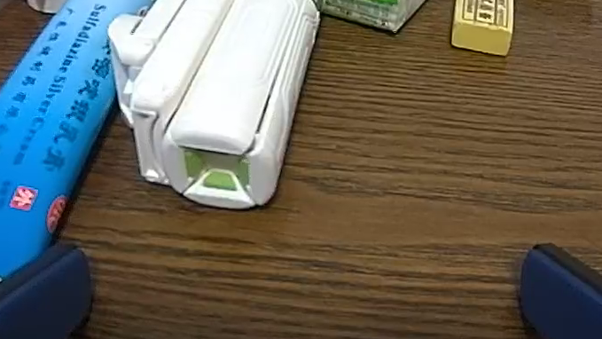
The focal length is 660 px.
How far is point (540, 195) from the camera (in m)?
0.176
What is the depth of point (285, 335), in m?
0.143
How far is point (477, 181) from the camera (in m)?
0.181
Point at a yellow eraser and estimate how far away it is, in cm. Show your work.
Location: (482, 25)
Endpoints: (454, 14), (512, 22)
Span in the image = sqrt((512 - 454)**2 + (22 - 14)**2) = 59 px
Physical span ~ 2.1 cm
Distance = focal length * physical span / span in the image = 660 * 2.1 / 59 = 23.5 cm
